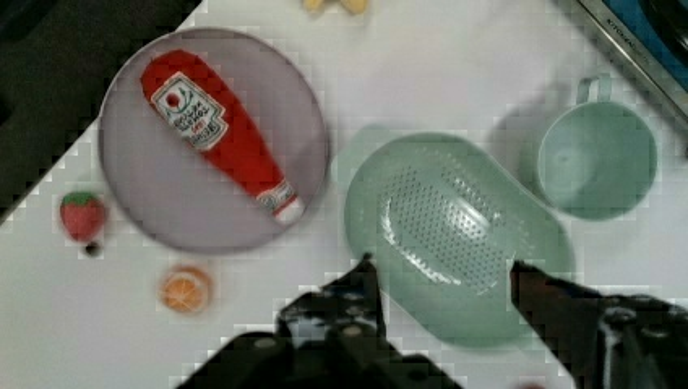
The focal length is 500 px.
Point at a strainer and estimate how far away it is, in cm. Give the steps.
Pixel: (445, 219)
Opposite edges: (387, 293), (502, 169)
Size in pixels = √((502 - 387)² + (293 - 169)²) = 169 px
Physical size ≈ 17.6 cm
Distance = focal length · physical size / size in pixels = 500 · 17.6 / 169 = 52.1 cm
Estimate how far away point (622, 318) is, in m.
0.120
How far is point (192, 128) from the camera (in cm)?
51.6
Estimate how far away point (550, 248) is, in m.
0.522
